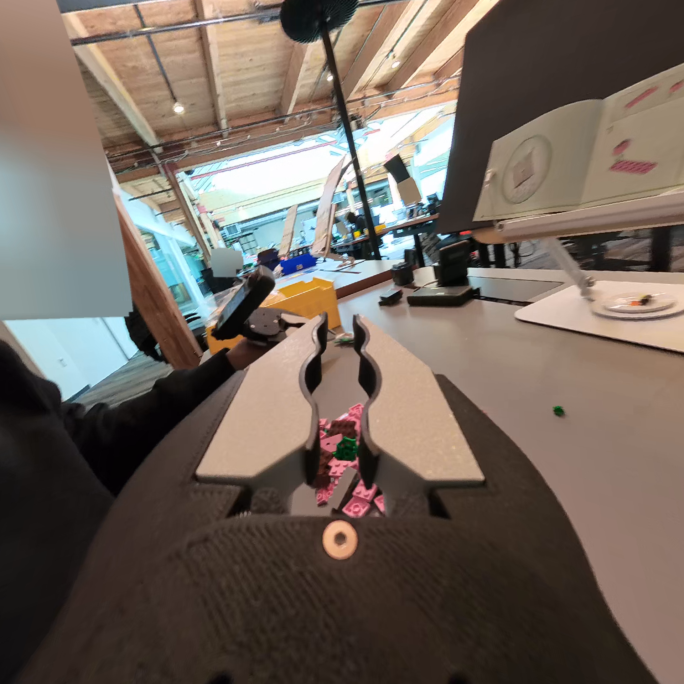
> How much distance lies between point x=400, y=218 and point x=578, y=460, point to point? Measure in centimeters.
452 centimeters
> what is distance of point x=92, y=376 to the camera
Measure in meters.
3.95 meters
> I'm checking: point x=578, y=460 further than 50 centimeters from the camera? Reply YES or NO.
NO
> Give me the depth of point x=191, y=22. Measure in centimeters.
266 centimeters
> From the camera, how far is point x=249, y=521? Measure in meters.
0.05 meters
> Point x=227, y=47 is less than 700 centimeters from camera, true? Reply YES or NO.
YES
